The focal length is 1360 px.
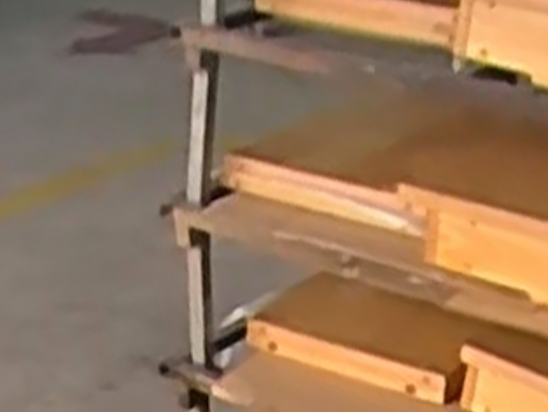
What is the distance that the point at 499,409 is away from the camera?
208.4cm

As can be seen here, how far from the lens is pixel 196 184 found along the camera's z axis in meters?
2.19

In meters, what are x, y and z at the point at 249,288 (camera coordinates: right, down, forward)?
(-0.043, 0.145, 2.397)

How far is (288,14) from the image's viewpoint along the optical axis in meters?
2.07

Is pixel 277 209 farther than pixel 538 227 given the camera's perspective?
Yes

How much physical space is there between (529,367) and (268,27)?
66.0 cm

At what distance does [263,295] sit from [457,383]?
1.507 ft

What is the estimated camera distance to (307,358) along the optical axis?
223.2cm

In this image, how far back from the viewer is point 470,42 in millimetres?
1758

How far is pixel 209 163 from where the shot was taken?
7.080ft

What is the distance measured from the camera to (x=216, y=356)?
8.105 ft

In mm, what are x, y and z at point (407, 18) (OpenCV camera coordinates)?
(194, -273, 2008)

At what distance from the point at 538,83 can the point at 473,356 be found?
0.49m

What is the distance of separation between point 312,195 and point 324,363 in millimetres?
301

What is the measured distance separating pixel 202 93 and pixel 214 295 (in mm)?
441

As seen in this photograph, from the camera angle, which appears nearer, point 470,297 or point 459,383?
point 470,297

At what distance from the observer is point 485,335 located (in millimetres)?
2275

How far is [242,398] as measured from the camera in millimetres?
2284

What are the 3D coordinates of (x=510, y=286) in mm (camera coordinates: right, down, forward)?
(322, 110, 1865)

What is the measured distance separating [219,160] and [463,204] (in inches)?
18.79
